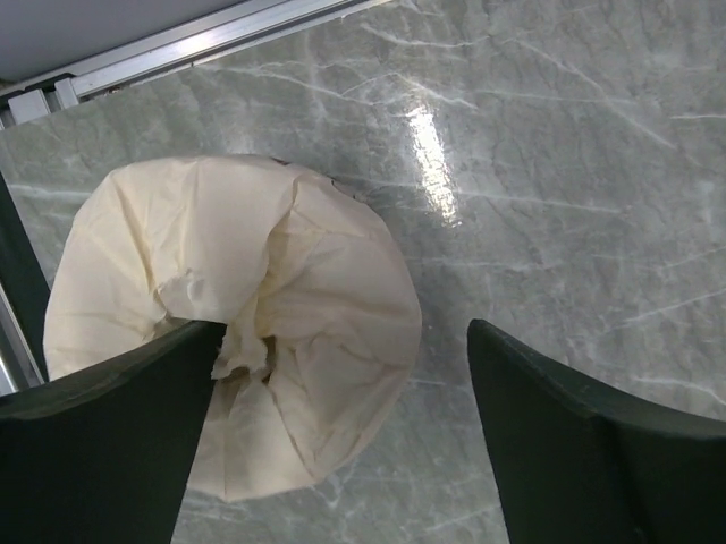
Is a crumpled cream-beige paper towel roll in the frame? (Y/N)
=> Y
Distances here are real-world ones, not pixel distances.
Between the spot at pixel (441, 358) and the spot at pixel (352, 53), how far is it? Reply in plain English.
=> Roughly 16.8 centimetres in a straight line.
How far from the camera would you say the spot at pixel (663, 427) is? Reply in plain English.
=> The camera is 6.2 centimetres from the spot at pixel (663, 427).
